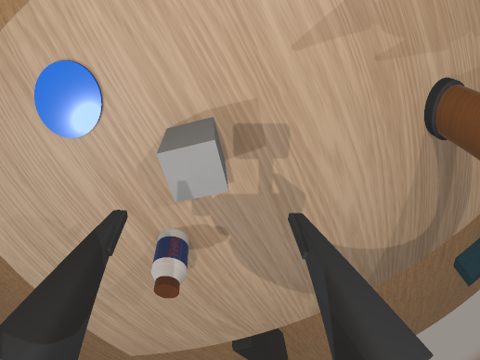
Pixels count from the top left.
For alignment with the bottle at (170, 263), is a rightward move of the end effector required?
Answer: No
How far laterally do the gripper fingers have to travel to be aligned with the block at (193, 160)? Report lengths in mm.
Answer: Maybe 14 mm left.
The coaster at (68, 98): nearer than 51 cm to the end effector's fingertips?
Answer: Yes
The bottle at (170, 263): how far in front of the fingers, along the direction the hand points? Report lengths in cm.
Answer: Roughly 11.7 cm.
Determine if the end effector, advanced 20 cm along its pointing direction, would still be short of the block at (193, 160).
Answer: No
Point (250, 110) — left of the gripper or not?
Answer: No
